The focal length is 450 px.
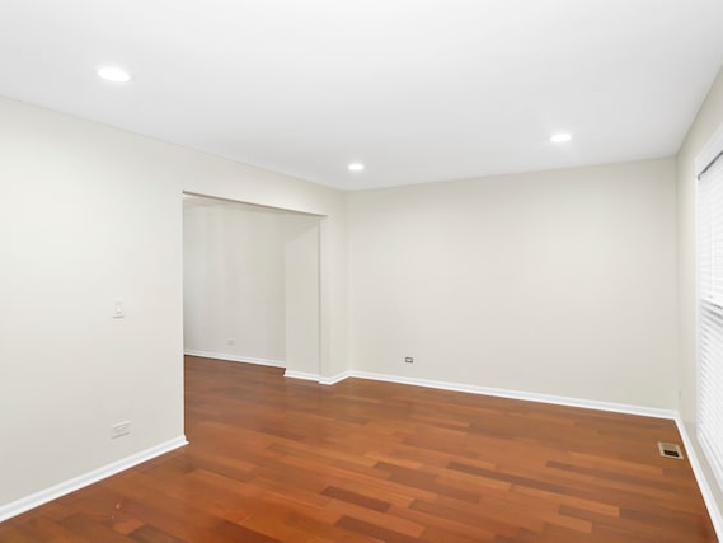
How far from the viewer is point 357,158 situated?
4.22 metres

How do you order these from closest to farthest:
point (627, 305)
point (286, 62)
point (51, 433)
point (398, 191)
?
point (286, 62), point (51, 433), point (627, 305), point (398, 191)

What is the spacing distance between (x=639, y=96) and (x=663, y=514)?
2.47 metres

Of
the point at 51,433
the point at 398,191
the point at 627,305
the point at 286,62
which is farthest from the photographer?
the point at 398,191

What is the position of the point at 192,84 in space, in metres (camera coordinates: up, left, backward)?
(1.03, 0.93, -2.46)

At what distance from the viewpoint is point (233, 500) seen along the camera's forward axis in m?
2.85

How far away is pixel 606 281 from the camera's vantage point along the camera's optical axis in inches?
182

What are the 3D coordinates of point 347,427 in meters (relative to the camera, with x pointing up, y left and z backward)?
(-1.43, 0.13, -4.14)

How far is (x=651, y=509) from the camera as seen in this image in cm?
279

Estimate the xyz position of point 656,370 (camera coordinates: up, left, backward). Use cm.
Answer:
(-95, -283, -446)

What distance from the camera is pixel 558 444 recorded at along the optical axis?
3.78 meters

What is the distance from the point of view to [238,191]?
421 cm

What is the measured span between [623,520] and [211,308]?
6.25m

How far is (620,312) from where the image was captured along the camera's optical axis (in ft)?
15.0

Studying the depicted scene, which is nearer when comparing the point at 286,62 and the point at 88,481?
the point at 286,62

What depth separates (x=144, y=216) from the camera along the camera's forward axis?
3399 mm

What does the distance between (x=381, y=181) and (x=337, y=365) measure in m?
2.40

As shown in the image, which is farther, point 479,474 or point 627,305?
point 627,305

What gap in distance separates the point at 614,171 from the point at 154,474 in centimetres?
486

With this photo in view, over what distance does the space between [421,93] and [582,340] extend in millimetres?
3335

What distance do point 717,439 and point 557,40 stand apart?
2.35 m

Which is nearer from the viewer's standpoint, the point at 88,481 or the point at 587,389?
the point at 88,481

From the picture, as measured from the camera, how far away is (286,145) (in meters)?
3.73
